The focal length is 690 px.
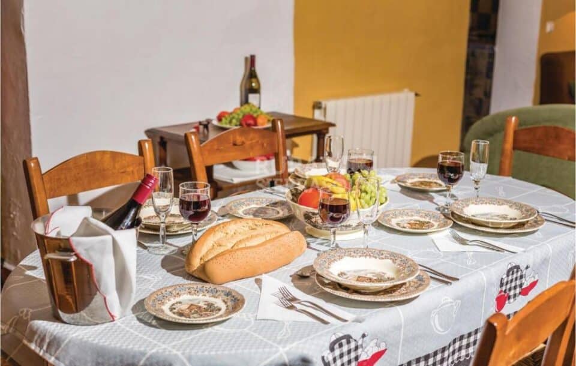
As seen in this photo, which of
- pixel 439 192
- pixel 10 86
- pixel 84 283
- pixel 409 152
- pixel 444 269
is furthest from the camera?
pixel 409 152

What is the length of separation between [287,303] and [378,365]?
206 millimetres

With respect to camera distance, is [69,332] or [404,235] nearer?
[69,332]

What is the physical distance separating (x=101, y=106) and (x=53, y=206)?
0.47 meters

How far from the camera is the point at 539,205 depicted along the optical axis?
6.65 feet

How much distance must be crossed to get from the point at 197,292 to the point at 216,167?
73.0 inches

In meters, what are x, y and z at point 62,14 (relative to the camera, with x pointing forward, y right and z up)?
(2.76, -0.89, 0.67)

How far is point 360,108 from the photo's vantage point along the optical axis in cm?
411

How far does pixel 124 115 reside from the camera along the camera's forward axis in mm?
3045

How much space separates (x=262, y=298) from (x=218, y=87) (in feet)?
7.03

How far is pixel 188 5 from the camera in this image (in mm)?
3158

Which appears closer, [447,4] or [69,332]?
[69,332]

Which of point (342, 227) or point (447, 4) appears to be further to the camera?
point (447, 4)

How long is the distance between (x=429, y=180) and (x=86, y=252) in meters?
1.35

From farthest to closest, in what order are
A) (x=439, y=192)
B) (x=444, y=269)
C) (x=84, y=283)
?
(x=439, y=192)
(x=444, y=269)
(x=84, y=283)

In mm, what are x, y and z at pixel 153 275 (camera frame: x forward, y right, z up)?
(1469, -285, -196)

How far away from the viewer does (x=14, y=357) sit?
1386 millimetres

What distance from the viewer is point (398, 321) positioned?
1301 mm

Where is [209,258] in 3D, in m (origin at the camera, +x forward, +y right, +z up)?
(1.46, -0.16, -0.16)

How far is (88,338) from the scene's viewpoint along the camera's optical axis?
3.91 feet

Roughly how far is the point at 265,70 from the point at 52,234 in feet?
7.81

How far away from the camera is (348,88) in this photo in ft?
13.6

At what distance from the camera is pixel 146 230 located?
5.60 feet
